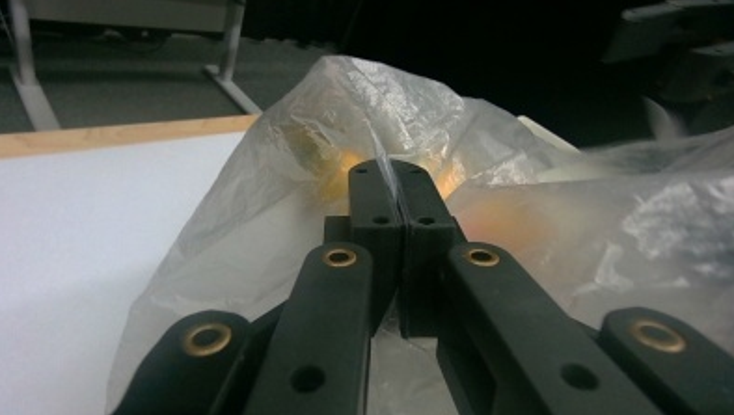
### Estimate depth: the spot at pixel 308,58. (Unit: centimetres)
266.9

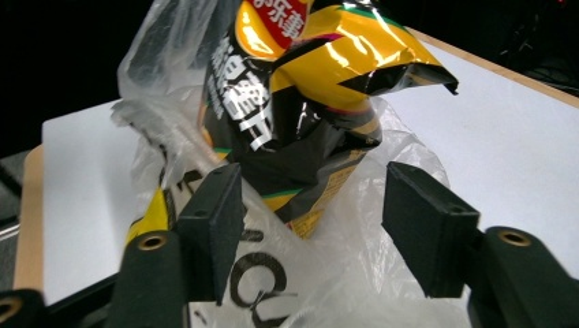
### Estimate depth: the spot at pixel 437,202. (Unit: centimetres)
7.4

